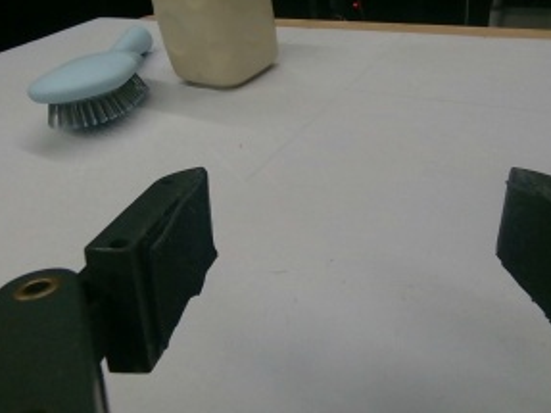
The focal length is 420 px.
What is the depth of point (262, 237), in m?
0.206
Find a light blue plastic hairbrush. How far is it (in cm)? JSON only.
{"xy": [93, 91], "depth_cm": 29.6}
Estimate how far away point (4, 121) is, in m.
0.359
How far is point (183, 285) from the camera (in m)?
0.084
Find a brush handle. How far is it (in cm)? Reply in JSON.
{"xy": [137, 37], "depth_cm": 45.9}
